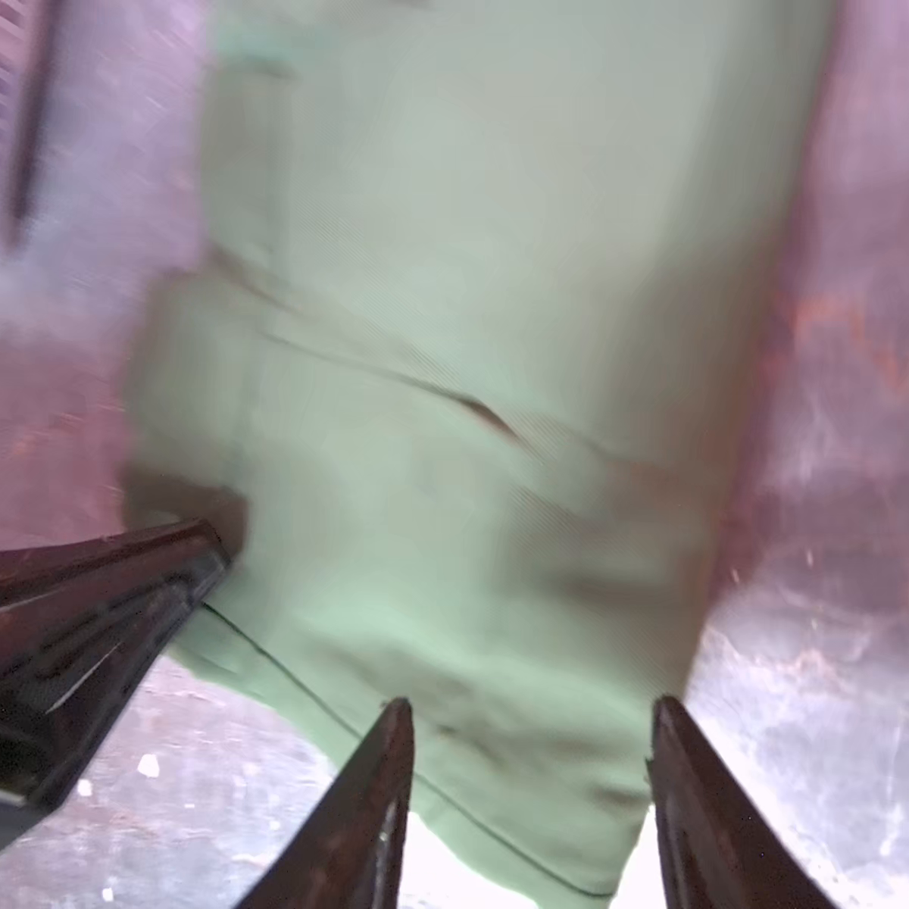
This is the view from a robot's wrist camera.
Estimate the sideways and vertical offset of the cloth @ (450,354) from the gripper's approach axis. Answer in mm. left: 22 millimeters, then up: 46 millimeters
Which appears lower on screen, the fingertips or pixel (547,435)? the fingertips
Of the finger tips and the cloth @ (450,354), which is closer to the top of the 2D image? the cloth @ (450,354)
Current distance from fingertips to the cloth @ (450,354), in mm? 88 millimeters
